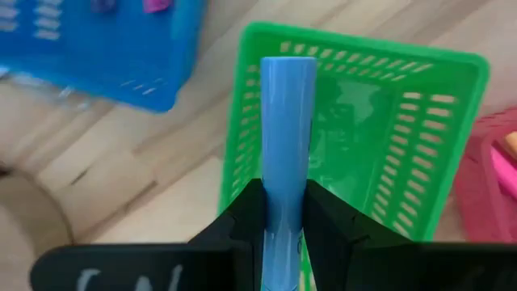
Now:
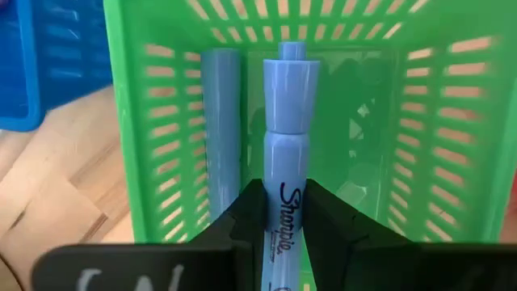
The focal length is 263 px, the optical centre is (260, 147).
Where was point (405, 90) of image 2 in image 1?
[399, 117]
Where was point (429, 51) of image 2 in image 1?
[418, 95]
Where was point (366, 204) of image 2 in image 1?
[359, 192]
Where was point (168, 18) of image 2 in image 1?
[265, 50]
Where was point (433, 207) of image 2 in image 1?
[408, 194]
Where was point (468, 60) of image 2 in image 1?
[440, 107]
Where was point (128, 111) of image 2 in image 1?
[237, 108]
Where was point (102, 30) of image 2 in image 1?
[194, 41]
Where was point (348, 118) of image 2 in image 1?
[354, 128]
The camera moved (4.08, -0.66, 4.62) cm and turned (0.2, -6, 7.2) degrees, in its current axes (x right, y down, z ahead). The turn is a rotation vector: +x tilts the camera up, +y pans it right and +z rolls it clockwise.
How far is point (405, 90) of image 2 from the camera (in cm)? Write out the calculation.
Match in image 1: (399, 117)
Lens distortion: small
Corrected for the turn = (399, 117) rotated by (-0.2, 6, -7.2) degrees = (431, 96)
Disparity in x = 431 - 405 = 26 px
Pixels from centre = 431 - 260 = 171 px
Depth = (focal length * move right - pixels from centre * move ahead) / disparity = (263 * 4.08 - 171 * 4.62) / 26 = (1073.04 - 790.02) / 26 = 283.02 / 26 = 10.9 cm
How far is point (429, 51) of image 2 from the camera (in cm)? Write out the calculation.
Match in image 1: (418, 95)
Lens distortion: small
Corrected for the turn = (418, 95) rotated by (-0.2, 6, -7.2) degrees = (449, 70)
Disparity in x = 449 - 429 = 20 px
Pixels from centre = 449 - 260 = 189 px
Depth = (focal length * move right - pixels from centre * move ahead) / disparity = (263 * 4.08 - 189 * 4.62) / 20 = (1073.04 - 873.18) / 20 = 199.86 / 20 = 10.0 cm
